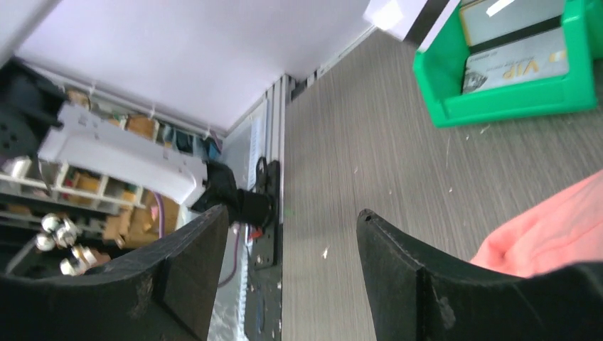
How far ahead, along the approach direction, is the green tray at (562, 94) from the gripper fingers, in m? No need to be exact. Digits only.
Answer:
0.10
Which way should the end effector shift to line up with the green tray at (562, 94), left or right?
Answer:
right
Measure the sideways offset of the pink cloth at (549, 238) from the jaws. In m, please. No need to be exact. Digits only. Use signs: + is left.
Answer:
-0.17
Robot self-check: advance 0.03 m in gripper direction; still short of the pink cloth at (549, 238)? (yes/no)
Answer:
no
